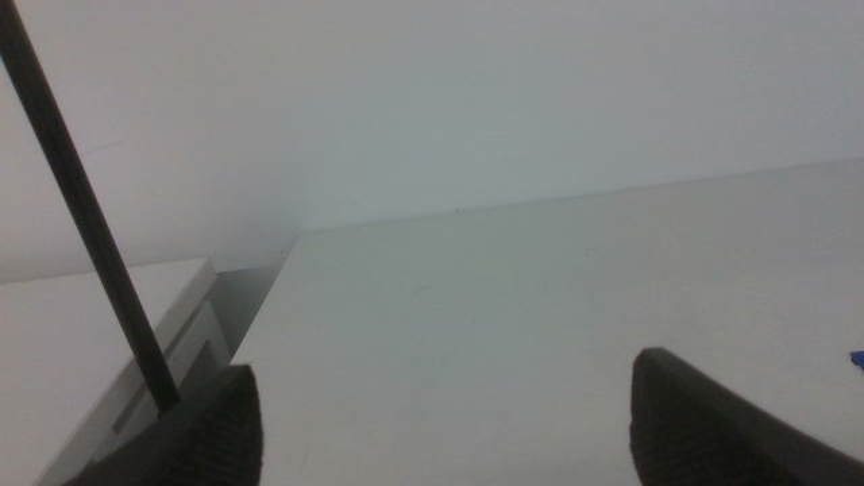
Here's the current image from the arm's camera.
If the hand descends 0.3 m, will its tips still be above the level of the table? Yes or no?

no

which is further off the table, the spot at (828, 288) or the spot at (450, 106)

the spot at (450, 106)

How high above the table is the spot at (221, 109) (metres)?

approximately 0.144 m

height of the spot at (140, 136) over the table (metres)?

approximately 0.130 m

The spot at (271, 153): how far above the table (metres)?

approximately 0.093 m

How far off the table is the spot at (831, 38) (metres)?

approximately 0.121 m

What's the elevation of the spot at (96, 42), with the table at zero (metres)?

approximately 0.224 m

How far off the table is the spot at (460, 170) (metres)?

approximately 0.047 m

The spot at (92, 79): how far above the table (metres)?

approximately 0.192 m

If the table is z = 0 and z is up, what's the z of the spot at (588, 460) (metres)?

approximately 0.000 m

